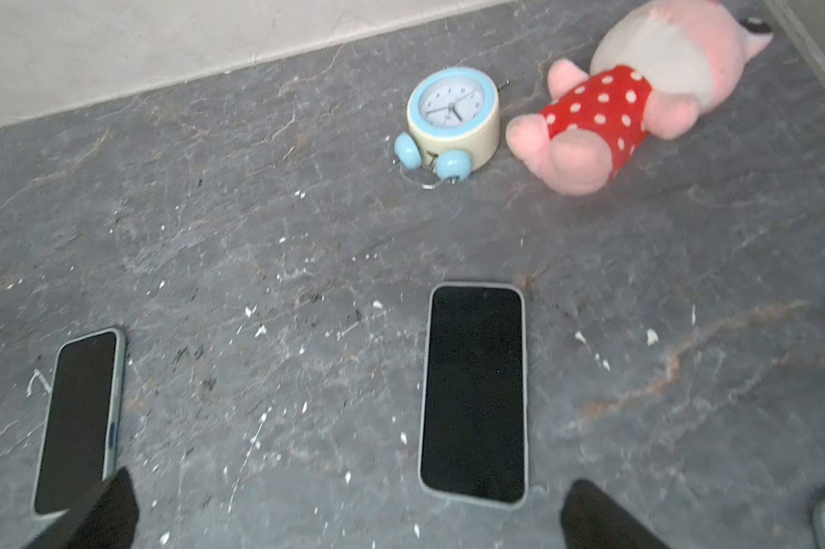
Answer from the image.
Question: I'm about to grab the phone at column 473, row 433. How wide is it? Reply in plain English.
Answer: Edge to edge, the phone at column 473, row 433 spans 75 millimetres.

